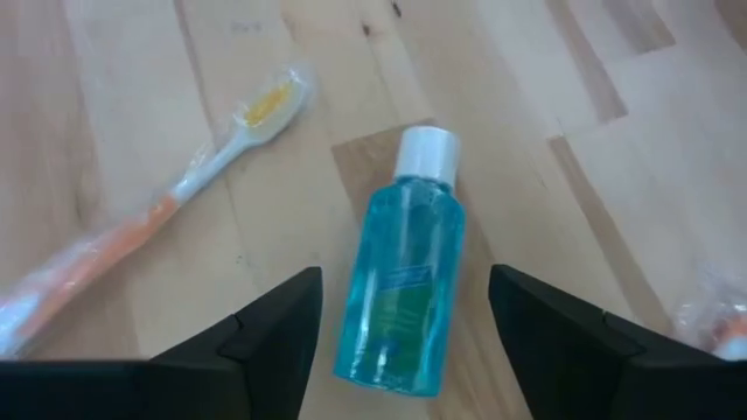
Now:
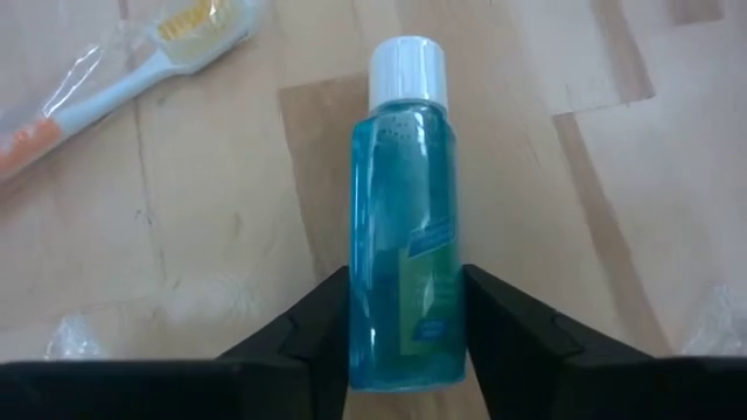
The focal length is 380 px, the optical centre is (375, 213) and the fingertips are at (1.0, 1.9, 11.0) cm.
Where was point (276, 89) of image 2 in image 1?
[329, 146]
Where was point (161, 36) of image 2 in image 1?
[245, 123]
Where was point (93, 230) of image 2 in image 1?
[207, 275]
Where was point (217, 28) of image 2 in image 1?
[282, 109]
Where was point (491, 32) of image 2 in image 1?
[490, 80]
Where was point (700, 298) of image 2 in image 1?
[688, 272]
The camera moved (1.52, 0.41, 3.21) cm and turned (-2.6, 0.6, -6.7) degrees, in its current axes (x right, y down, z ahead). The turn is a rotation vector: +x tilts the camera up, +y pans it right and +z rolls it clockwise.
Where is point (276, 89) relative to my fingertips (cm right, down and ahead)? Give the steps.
Match in image 1: (329, 146)
Lens distortion: small
Without the rotation = (329, 146) rotated by (2.6, -0.6, 6.7) degrees = (334, 123)
Parallax in x = 334 − 276 = 58 px
Pixels from centre = 334 − 375 = -41 px
Depth = (focal length × move right − pixels from centre × move ahead) ÷ parallax = (380 × 1.52 − (-41) × 3.21) ÷ 58 = (577.6 − (-131.61)) ÷ 58 = 709.21 ÷ 58 = 12.2 cm
Right of the camera = (x − centre x) × depth ÷ focal length = (276 − 375) × 12.2 ÷ 380 = -3.2 cm
Down from the camera = (y − centre y) × depth ÷ focal length = (89 − 213) × 12.2 ÷ 380 = -4.0 cm
Offset = (right, down, depth) − fingertips = (-3.2, -4.0, 12.2) − (1.0, 1.9, 11.0) = (-4.2, -5.9, 1.2) cm
Would closing now pinch that exact spot? no
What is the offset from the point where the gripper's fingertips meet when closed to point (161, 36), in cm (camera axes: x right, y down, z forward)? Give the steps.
Match in image 1: (245, 123)
Lens distortion: small
Without the rotation = (245, 123) rotated by (2.6, -0.6, 6.7) degrees = (251, 89)
Parallax in x = 251 − 161 = 90 px
Pixels from centre = 251 − 375 = -124 px
Depth = (focal length × move right − pixels from centre × move ahead) ÷ parallax = (380 × 1.52 − (-124) × 3.21) ÷ 90 = (577.6 − (-398.04)) ÷ 90 = 975.64 ÷ 90 = 10.8 cm
Right of the camera = (x − centre x) × depth ÷ focal length = (161 − 375) × 10.8 ÷ 380 = -6.1 cm
Down from the camera = (y − centre y) × depth ÷ focal length = (36 − 213) × 10.8 ÷ 380 = -5.0 cm
Offset = (right, down, depth) − fingertips = (-6.1, -5.0, 10.8) − (1.0, 1.9, 11.0) = (-7.1, -6.9, -0.2) cm
Would closing now pinch that exact spot? no
